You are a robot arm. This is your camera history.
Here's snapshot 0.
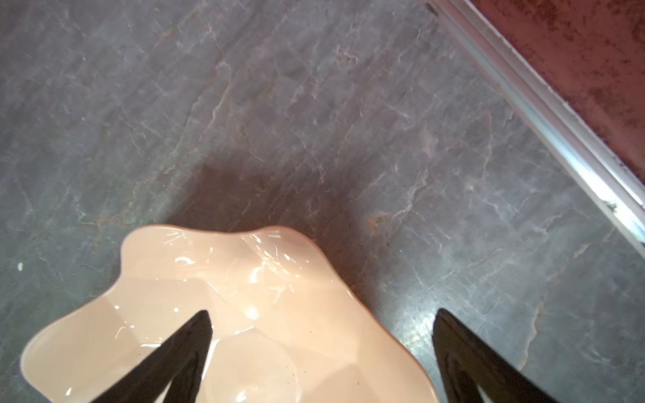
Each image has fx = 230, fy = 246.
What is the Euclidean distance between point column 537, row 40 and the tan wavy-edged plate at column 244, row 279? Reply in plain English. Straight-line distance, point column 537, row 40 to the tan wavy-edged plate at column 244, row 279: 0.315 metres.
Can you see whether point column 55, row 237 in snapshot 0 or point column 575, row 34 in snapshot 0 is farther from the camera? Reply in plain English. Comparing point column 55, row 237 in snapshot 0 with point column 575, row 34 in snapshot 0, the object at greater depth is point column 55, row 237 in snapshot 0.
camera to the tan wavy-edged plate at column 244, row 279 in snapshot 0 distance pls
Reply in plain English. The estimated depth of the tan wavy-edged plate at column 244, row 279 in snapshot 0 from the camera is 0.185 metres.
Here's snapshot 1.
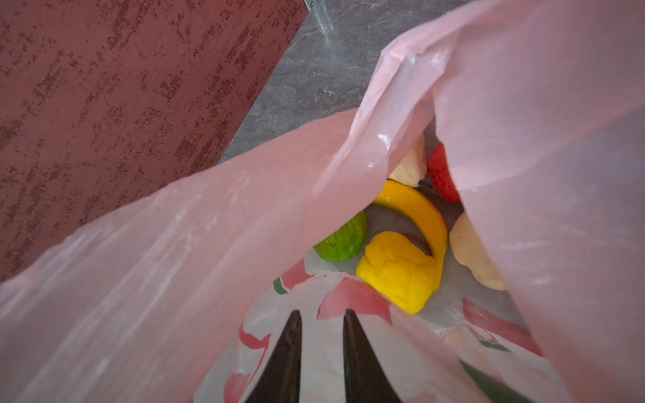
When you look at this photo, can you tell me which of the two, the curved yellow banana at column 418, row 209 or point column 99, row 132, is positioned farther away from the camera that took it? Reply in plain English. Between the curved yellow banana at column 418, row 209 and point column 99, row 132, the object deeper in the scene is point column 99, row 132.
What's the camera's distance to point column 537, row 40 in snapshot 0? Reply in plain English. Point column 537, row 40 in snapshot 0 sits 0.196 metres from the camera.
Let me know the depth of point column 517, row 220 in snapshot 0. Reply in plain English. Point column 517, row 220 in snapshot 0 lies at roughly 0.173 metres from the camera.
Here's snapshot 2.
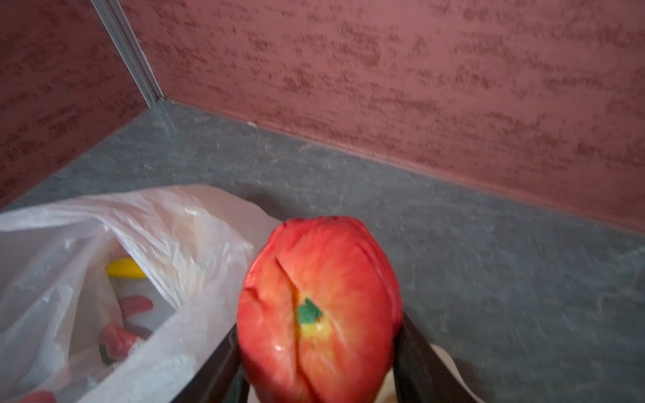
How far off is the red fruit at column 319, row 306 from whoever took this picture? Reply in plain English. From where the picture was taken, the red fruit at column 319, row 306 is about 0.075 metres away.
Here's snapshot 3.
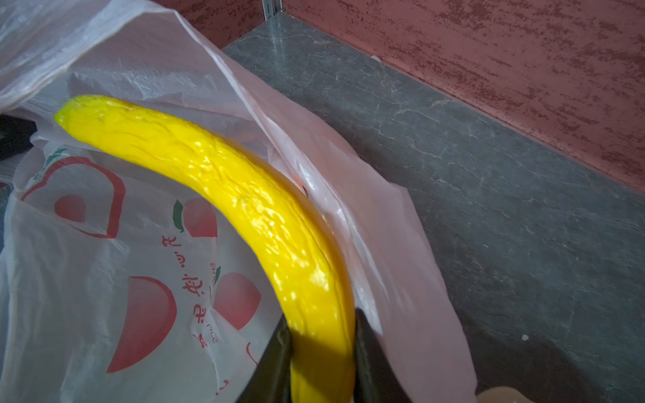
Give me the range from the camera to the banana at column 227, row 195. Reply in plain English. From where the picture was taken, the banana at column 227, row 195 is about 0.079 metres away.
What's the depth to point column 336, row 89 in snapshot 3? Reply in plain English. The z-distance from the camera to point column 336, row 89 in snapshot 3 is 0.425 metres.
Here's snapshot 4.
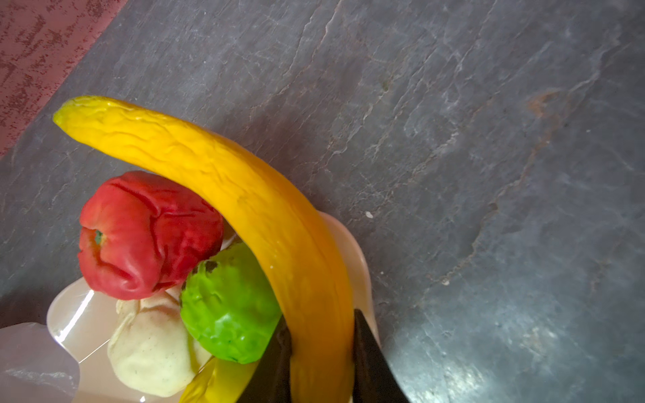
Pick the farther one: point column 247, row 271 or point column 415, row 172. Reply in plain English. Out of point column 247, row 271 and point column 415, row 172, the one further from the camera is point column 415, row 172.
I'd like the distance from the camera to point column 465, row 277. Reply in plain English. Measured from the camera, point column 465, row 277 is 0.146 metres away.
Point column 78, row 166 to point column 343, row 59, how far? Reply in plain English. A straight line from point column 78, row 166 to point column 343, row 59 would be 0.372 metres long.
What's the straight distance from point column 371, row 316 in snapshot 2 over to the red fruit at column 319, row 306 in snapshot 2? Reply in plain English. Straight-line distance, point column 371, row 316 in snapshot 2 to the red fruit at column 319, row 306 in snapshot 2: 0.017 metres.
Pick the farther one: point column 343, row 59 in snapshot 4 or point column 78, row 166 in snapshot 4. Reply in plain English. Of point column 343, row 59 in snapshot 4 and point column 78, row 166 in snapshot 4, the more remote from the camera is point column 78, row 166 in snapshot 4.
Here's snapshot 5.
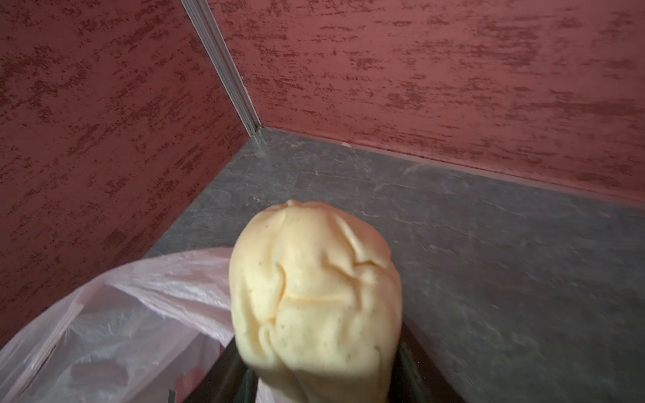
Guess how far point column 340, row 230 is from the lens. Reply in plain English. The range from the camera to point column 340, row 230 is 0.080 metres.
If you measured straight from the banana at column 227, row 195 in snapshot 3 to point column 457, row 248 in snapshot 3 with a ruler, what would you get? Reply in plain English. Point column 457, row 248 in snapshot 3 lies at a distance from the banana at column 227, row 195 in snapshot 3 of about 0.311 metres.
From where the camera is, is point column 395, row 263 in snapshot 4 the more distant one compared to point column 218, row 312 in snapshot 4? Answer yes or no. yes
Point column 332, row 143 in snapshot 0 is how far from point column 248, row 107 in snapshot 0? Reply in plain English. The actual distance between point column 248, row 107 in snapshot 0 and point column 332, row 143 in snapshot 0 is close to 0.085 metres.
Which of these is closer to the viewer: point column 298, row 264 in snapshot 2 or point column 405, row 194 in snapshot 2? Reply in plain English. Comparing point column 298, row 264 in snapshot 2 and point column 405, row 194 in snapshot 2, the smaller distance from the camera belongs to point column 298, row 264 in snapshot 2.
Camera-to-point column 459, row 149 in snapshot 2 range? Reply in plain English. Relative to the camera, point column 459, row 149 in snapshot 2 sits at a depth of 0.451 metres.
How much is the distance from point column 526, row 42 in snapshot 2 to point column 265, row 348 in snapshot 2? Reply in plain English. The direct distance between point column 526, row 42 in snapshot 2 and point column 265, row 348 in snapshot 2 works out to 0.453 metres.
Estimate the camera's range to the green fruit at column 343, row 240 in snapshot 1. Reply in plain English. The green fruit at column 343, row 240 in snapshot 1 has a depth from the camera of 0.228 metres.
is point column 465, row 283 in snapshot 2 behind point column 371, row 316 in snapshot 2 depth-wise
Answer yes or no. yes
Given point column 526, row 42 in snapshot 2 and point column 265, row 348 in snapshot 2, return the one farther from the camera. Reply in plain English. Comparing point column 526, row 42 in snapshot 2 with point column 265, row 348 in snapshot 2, the object at greater depth is point column 526, row 42 in snapshot 2.
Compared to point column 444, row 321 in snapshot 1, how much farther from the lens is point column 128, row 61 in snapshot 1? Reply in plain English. Along the optical axis, point column 128, row 61 in snapshot 1 is offset behind point column 444, row 321 in snapshot 1 by 0.113 metres.
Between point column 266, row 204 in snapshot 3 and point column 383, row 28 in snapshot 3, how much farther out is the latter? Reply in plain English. The camera's distance to point column 383, row 28 in snapshot 3 is greater than its distance to point column 266, row 204 in snapshot 3 by 0.365 metres.
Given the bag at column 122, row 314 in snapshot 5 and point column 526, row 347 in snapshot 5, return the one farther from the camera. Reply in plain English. Given the bag at column 122, row 314 in snapshot 5 and point column 526, row 347 in snapshot 5, the farther one from the lens is point column 526, row 347 in snapshot 5.
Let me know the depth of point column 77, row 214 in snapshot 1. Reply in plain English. The camera depth at point column 77, row 214 in snapshot 1 is 0.358 metres.
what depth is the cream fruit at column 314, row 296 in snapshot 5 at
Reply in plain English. Looking through the camera, the cream fruit at column 314, row 296 in snapshot 5 is about 0.071 metres away.
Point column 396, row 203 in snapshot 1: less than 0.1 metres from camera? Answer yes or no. no
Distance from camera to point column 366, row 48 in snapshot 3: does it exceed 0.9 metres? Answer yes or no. no
